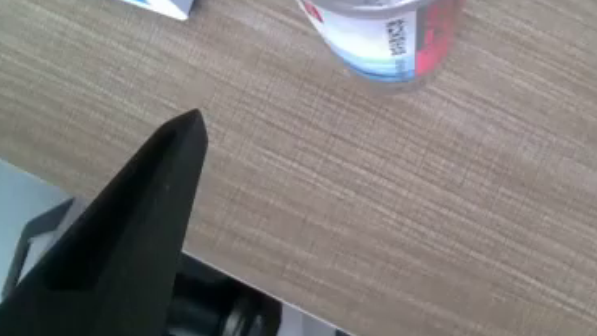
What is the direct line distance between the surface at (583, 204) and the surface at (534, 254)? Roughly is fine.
0.03m
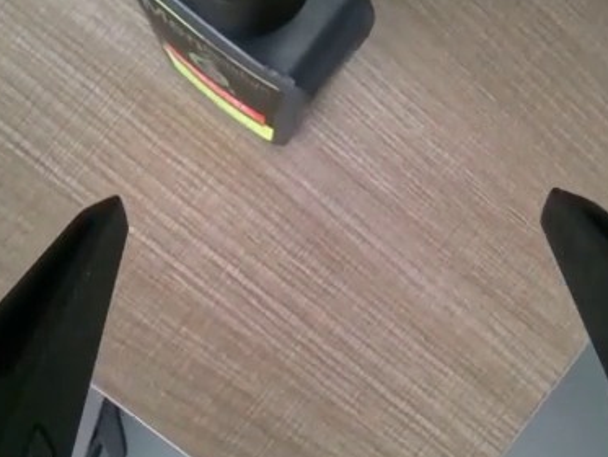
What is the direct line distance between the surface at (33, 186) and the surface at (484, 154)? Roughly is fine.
0.20m
